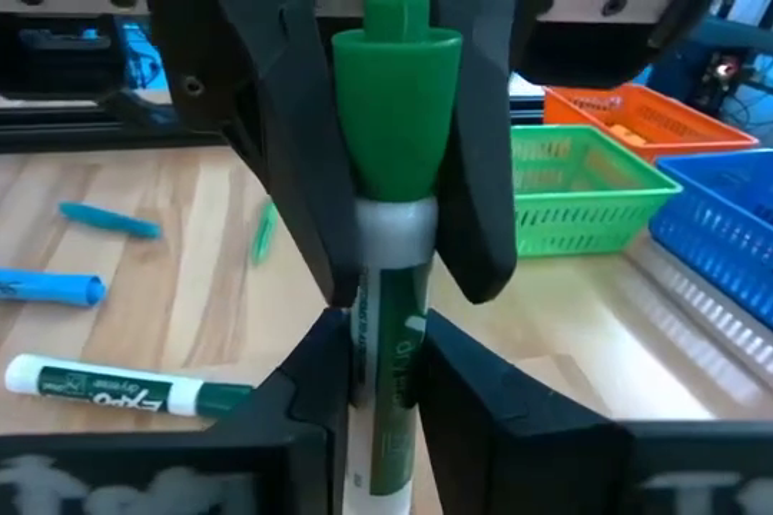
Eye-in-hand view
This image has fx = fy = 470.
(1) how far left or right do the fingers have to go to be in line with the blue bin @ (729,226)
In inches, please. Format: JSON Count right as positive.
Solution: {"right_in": 8.9}
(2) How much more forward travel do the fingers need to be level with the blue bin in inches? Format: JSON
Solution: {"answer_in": 7.0}
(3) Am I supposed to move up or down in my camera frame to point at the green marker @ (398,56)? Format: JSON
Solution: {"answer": "up"}
